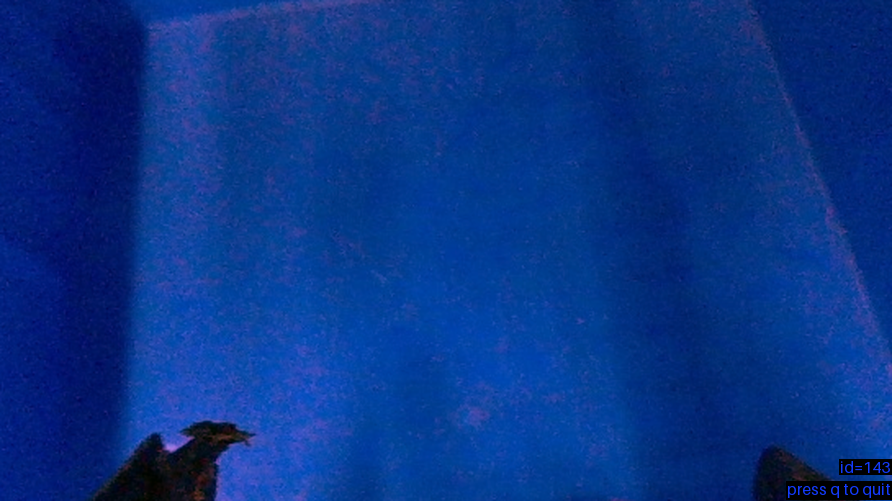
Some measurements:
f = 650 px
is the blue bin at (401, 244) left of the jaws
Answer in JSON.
{"value": true}
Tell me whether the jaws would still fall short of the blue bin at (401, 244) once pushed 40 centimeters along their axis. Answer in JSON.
{"value": false}
